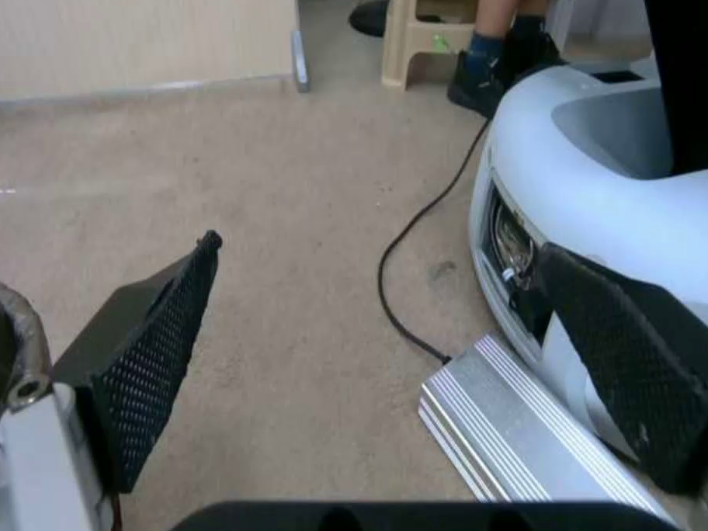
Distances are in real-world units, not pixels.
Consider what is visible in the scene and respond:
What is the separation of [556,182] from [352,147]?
1.983 ft

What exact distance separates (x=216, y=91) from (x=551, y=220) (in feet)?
3.522

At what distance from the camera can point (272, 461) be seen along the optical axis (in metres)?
0.451

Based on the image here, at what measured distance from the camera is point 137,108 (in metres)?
1.103

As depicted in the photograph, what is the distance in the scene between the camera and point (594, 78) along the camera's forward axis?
0.600m

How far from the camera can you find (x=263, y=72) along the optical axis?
1.248m

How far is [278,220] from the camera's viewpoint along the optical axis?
76.3 centimetres

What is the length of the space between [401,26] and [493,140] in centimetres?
70.7

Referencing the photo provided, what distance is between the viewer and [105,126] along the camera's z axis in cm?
102.7

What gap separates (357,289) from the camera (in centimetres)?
63.8

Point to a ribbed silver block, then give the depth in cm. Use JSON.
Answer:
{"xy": [507, 431], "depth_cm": 42.1}

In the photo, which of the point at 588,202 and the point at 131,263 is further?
the point at 131,263

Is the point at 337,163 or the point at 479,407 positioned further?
the point at 337,163

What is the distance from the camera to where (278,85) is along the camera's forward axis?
122.3 centimetres

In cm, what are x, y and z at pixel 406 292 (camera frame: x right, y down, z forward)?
(8.8, 3.4, 63.2)

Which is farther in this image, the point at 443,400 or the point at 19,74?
the point at 19,74

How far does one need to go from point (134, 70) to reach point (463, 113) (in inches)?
39.45

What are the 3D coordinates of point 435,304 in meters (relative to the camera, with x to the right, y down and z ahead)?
(0.133, 0.048, 0.614)
